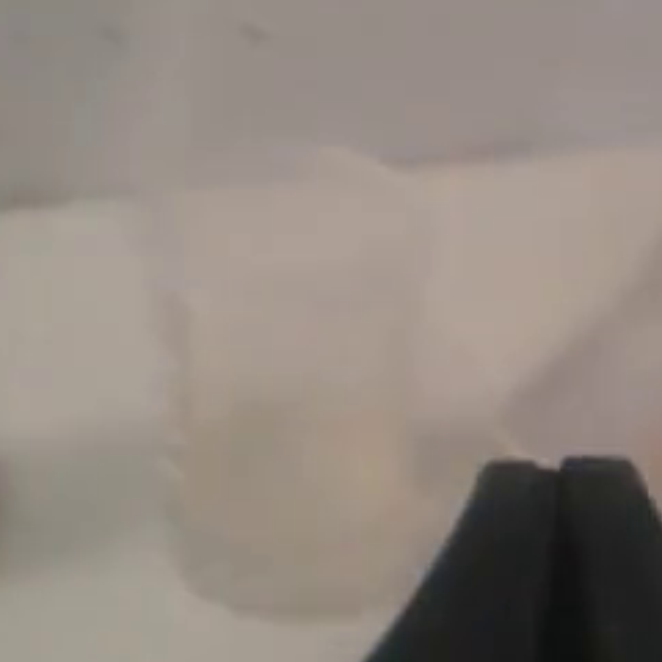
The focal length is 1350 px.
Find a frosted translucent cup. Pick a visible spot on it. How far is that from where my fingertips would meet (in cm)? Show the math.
Where the fingertips would meet: at (552, 535), depth: about 12.0 cm
Frosted translucent cup: at (282, 268), depth: about 43.2 cm
Ahead = object depth - fingertip depth = 43.2 - 12.0 = 31.2 cm
Right of the fingertips: about -8.1 cm
Down from the fingertips: about -0.2 cm
Distance = sqrt(ahead^2 + right^2 + down^2) = sqrt(31.2^2 + (-8.1)^2 + (-0.2)^2) = 32.2 cm
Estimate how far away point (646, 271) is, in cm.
72.6
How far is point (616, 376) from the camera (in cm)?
63.4
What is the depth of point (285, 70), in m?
0.738
